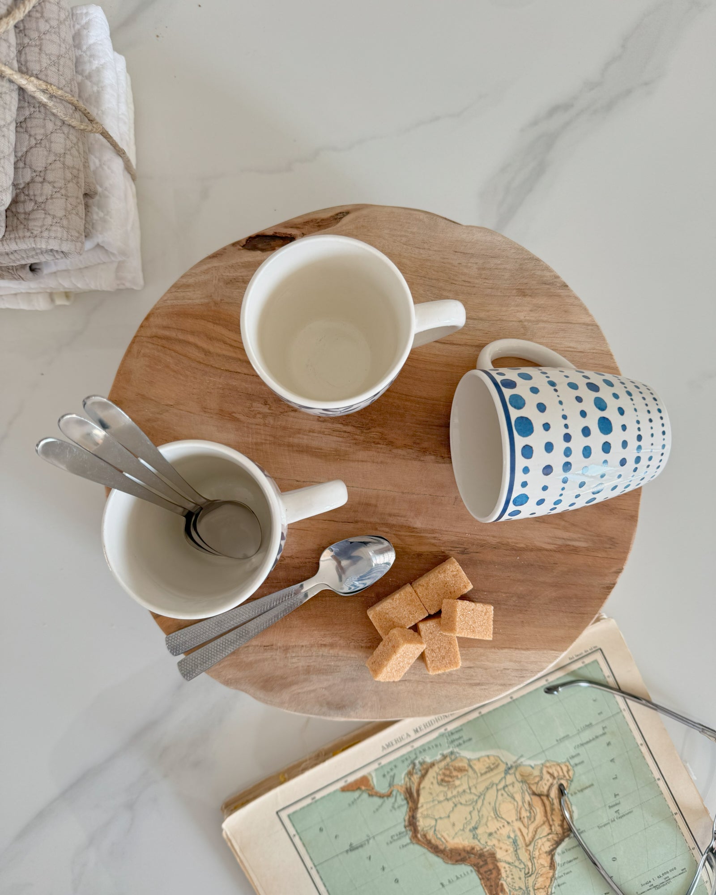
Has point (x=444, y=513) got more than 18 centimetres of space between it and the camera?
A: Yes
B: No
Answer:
A
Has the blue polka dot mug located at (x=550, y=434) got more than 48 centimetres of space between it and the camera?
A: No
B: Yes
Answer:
A
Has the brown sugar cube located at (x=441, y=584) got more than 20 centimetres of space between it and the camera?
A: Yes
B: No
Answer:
A
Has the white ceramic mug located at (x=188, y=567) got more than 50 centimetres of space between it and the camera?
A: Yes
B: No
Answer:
B
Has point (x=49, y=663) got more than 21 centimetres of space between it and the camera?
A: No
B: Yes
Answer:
B
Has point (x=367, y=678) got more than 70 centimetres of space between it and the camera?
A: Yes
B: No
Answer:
B
